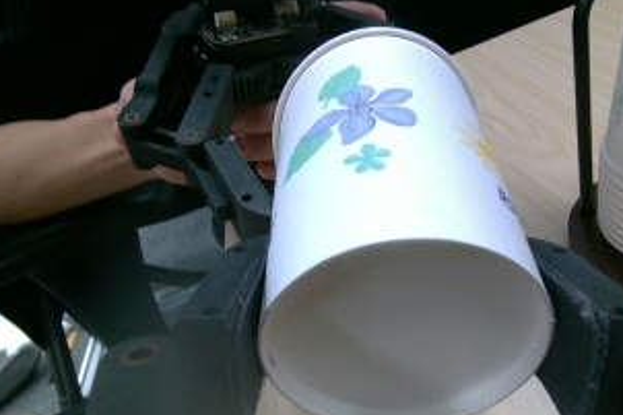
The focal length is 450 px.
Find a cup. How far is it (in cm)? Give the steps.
Location: (407, 318)
Opposite edges: (267, 277), (505, 188)
Span in the image = √((505 − 267)² + (277 − 188)²) = 254 px
True span ≈ 4.3 cm
Depth = focal length × true span / span in the image = 450 × 4.3 / 254 = 7.6 cm
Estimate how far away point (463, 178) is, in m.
0.072
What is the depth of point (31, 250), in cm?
36.8
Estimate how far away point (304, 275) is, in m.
0.064
